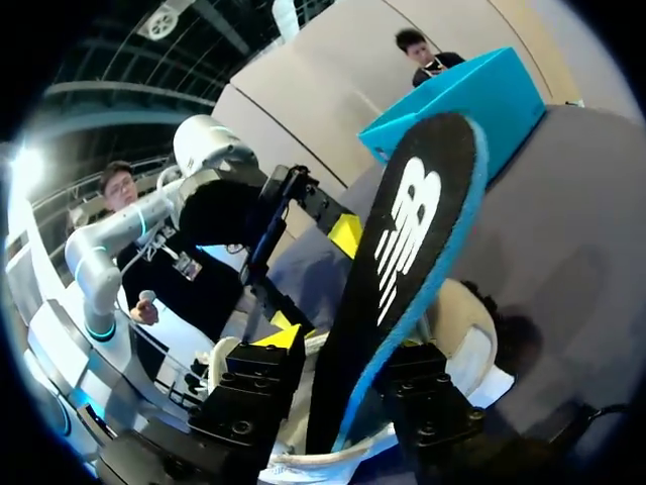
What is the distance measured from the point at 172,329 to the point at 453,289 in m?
2.81

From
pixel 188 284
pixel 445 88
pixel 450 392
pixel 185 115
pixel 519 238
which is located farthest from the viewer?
pixel 185 115

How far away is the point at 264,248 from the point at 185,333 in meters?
2.65

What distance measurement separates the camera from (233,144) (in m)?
0.21

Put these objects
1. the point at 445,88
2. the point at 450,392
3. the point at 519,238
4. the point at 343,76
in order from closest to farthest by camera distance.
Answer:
the point at 450,392 < the point at 519,238 < the point at 445,88 < the point at 343,76

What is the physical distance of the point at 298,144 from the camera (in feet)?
4.55

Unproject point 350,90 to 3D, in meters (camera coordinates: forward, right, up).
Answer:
(1.317, 0.103, 1.225)

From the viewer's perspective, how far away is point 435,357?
0.243 ft

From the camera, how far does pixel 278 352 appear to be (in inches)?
3.19

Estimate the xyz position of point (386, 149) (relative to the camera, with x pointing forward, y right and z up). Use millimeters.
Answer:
(394, 100, 203)

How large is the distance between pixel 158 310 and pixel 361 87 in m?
3.02

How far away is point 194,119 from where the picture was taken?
23.5 centimetres

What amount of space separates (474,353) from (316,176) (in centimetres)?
157.9

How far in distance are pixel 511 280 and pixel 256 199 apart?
9.71 inches

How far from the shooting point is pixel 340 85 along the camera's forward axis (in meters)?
1.28

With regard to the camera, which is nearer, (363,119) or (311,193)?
(311,193)

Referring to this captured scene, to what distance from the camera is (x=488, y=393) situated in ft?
0.28

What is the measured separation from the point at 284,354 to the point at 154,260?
0.96m

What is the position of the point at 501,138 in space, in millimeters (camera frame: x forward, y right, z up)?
(208, 236, 158)

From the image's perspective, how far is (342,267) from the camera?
1.360 feet

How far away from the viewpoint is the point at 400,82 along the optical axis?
1.23 meters

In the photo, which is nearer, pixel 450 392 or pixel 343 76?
pixel 450 392

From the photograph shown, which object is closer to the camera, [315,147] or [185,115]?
[315,147]
